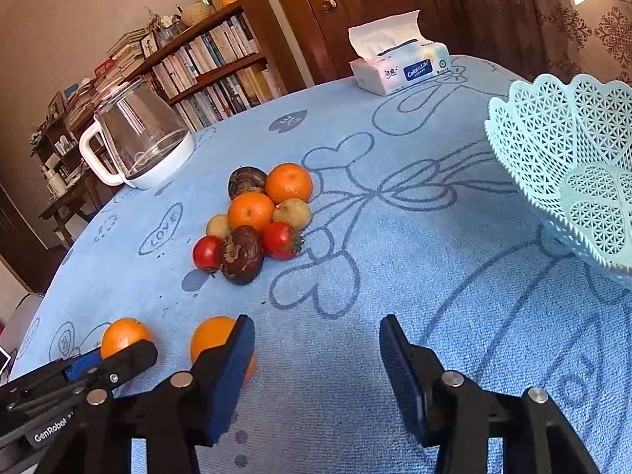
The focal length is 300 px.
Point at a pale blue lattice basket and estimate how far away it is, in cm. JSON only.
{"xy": [549, 129], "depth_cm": 16.5}
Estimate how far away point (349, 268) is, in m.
0.185
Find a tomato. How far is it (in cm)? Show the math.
Pixel: (281, 238)
Endpoints: (279, 221), (285, 260)
Span in the image = √((285 - 279)² + (260 - 221)²) = 39 px
Actual span ≈ 2.7 cm
Distance from the camera = focal length × actual span / span in the image = 300 × 2.7 / 39 = 20.8 cm
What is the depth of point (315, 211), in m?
0.238
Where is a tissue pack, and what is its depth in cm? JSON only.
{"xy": [397, 58], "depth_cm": 33.5}
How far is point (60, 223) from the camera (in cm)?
227.5
